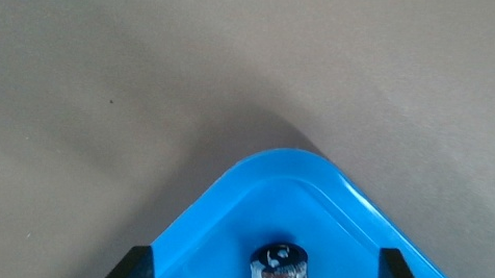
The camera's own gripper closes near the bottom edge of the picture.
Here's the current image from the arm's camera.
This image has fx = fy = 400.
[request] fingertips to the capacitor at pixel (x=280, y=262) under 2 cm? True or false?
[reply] false
